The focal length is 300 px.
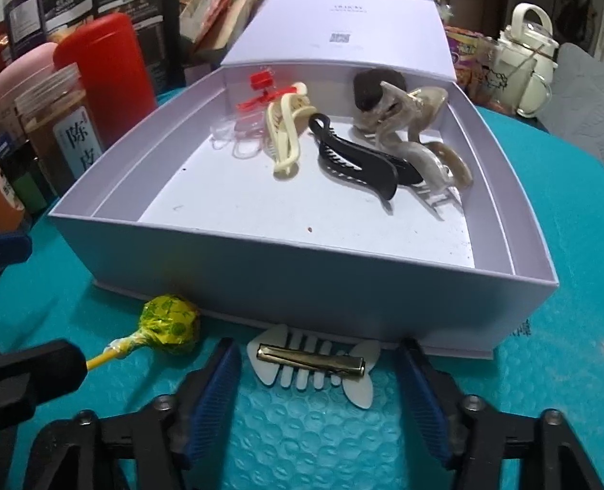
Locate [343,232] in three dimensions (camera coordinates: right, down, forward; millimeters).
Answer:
(23, -7, 163)

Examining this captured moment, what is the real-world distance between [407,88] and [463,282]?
216 mm

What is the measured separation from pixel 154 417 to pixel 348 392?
0.073 m

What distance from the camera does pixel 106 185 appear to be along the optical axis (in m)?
0.146

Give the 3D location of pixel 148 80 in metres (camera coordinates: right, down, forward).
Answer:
(-0.182, -0.196, 0.274)

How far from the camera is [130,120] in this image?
0.879 feet

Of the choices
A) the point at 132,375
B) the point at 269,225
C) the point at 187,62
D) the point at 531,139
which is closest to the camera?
the point at 132,375

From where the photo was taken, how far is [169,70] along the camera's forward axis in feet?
1.077

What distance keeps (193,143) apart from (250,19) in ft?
0.844

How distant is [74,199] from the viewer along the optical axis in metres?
0.123

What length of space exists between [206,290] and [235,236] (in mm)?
40

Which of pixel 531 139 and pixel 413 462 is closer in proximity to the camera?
pixel 413 462

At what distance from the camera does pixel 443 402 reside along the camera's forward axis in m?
0.070

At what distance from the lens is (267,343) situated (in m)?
0.119

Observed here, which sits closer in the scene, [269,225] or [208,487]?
[208,487]

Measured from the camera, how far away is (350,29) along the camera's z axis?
0.799 ft

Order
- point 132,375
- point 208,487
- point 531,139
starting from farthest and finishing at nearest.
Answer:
1. point 531,139
2. point 132,375
3. point 208,487

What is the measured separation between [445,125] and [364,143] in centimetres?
8.3

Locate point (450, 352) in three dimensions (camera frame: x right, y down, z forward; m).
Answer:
(0.065, 0.046, 0.111)

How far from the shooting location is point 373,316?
4.03 inches

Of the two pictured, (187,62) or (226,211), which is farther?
(187,62)

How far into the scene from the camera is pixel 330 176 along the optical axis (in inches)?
7.81

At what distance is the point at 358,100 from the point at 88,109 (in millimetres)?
218
